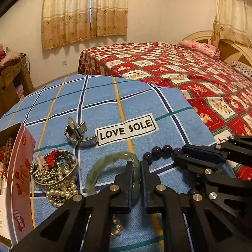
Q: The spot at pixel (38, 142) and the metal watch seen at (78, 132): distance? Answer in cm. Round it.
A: around 10 centimetres
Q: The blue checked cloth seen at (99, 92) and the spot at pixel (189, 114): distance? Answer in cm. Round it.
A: around 19 centimetres
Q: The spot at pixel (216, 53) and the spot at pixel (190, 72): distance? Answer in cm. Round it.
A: around 154 centimetres
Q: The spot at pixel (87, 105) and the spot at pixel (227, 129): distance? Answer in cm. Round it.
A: around 30 centimetres
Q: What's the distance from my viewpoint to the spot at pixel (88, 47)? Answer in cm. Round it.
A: around 168 centimetres
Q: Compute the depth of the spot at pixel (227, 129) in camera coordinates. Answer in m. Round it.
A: around 0.18 metres
